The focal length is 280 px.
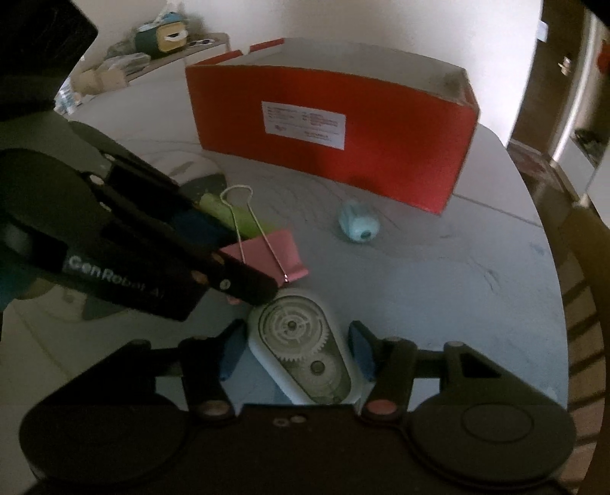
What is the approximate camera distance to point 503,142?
0.91 meters

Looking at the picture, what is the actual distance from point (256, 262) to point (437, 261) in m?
0.14

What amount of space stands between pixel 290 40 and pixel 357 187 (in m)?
0.29

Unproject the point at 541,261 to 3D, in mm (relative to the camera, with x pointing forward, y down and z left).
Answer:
(199, 3, -235)

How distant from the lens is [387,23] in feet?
2.48

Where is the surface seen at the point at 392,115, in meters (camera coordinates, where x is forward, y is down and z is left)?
(0.187, -0.108, -0.071)

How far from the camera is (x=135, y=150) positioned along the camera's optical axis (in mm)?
339

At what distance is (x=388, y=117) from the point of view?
0.19m

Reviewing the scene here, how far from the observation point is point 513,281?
0.614 feet

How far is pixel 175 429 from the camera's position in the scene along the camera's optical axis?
0.05 meters

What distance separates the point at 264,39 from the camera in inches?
37.93

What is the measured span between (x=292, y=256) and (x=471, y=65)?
3.777 feet

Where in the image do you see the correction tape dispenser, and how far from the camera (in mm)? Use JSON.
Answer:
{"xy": [300, 345], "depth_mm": 135}

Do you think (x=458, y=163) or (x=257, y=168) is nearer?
(x=458, y=163)

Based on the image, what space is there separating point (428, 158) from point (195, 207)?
177 millimetres

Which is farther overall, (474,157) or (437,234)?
(474,157)

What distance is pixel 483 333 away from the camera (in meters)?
0.16
